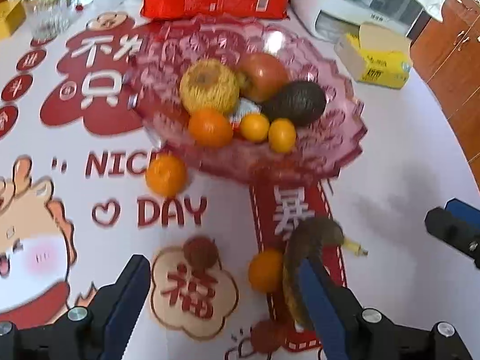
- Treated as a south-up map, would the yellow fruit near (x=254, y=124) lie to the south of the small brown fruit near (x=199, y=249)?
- Yes
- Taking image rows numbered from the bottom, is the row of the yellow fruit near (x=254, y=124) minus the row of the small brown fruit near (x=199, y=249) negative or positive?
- Positive
